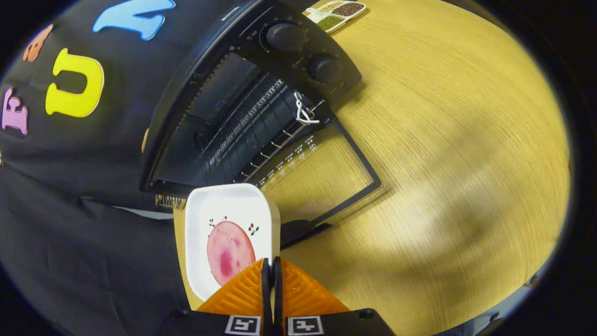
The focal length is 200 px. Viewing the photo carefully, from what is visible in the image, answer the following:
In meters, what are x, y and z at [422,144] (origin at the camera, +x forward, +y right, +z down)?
(0.190, 0.135, -0.032)

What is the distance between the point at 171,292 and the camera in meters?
0.475

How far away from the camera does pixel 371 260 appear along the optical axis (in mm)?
192

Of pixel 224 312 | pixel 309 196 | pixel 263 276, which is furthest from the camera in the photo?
pixel 309 196

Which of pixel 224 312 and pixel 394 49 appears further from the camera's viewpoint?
pixel 394 49

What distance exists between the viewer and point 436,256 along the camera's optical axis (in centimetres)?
14.9

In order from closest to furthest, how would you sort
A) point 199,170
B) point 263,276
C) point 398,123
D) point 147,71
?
point 263,276, point 398,123, point 199,170, point 147,71

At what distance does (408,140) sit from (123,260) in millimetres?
857

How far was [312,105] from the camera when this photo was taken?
236 mm

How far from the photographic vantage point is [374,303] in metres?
0.168

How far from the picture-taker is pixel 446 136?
0.568 feet

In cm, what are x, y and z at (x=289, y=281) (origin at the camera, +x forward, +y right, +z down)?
(10.3, -0.4, 7.7)

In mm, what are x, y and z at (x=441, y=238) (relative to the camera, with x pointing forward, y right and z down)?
(152, 144, 74)

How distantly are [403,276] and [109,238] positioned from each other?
84.8 cm

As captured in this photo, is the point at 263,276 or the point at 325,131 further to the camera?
the point at 325,131

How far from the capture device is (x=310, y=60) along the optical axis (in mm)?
183

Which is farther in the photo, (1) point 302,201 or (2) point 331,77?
(1) point 302,201

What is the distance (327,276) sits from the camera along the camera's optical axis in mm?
217

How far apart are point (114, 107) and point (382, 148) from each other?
798mm

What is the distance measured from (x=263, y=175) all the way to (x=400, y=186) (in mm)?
211

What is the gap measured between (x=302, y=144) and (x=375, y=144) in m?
0.107

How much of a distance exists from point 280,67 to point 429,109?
171 mm

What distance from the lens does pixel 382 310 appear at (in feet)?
0.520
